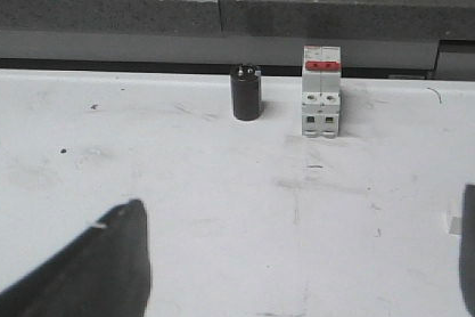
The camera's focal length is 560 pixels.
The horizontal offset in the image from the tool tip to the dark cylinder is 5.6 centimeters left.
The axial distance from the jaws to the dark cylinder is 40.5 centimeters.
